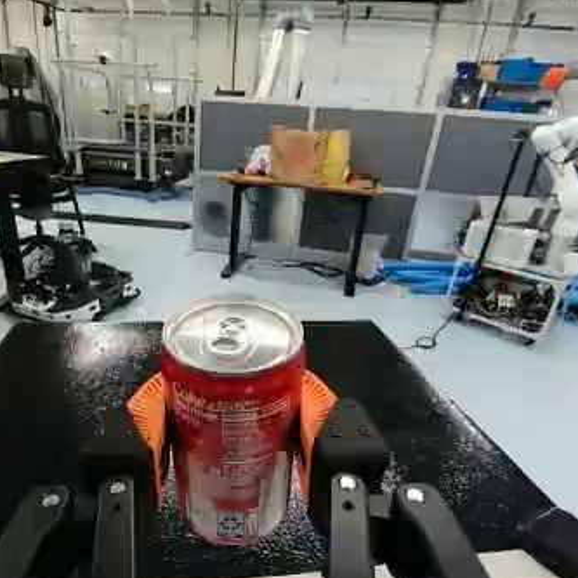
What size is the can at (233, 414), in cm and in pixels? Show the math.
True span ≈ 11.3 cm
Endpoints: (233, 299), (233, 544)
Span in pixels = 544 − 299 = 245 px
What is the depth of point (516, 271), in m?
2.329
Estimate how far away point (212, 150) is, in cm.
307.1
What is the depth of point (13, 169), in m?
1.905
